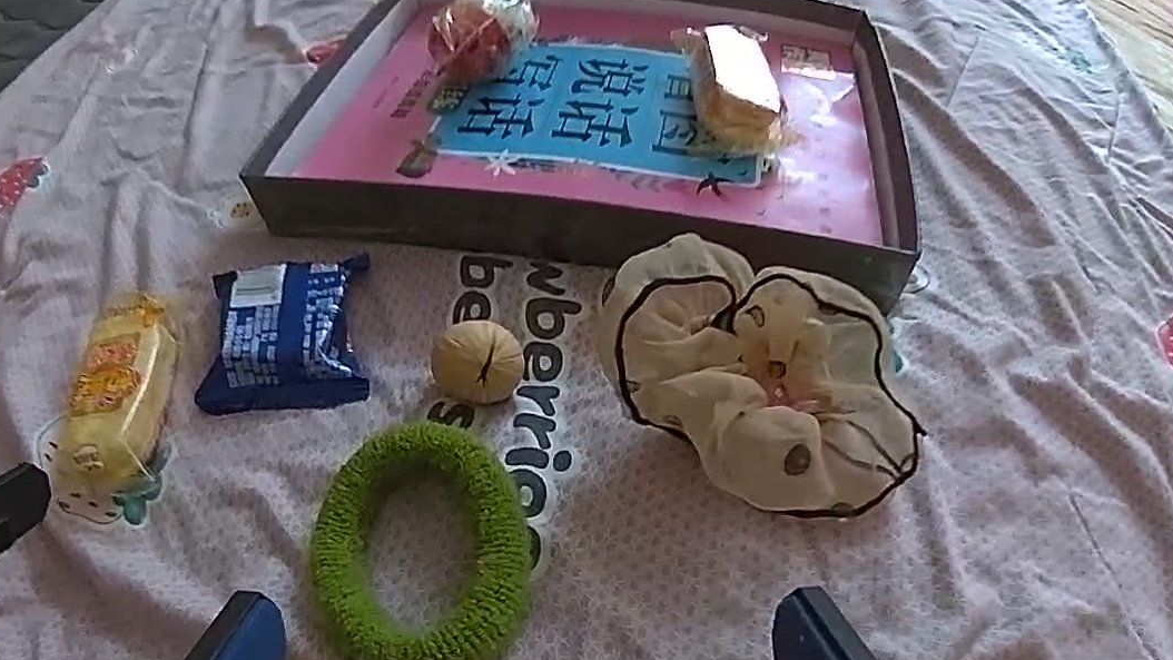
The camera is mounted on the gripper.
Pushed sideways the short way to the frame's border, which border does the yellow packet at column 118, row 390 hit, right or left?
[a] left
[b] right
a
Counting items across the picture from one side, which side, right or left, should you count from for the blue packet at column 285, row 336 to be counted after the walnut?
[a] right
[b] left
a
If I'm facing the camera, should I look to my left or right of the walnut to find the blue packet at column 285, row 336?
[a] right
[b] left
a
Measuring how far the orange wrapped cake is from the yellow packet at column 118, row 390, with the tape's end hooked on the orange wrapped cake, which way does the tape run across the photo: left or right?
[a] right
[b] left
b
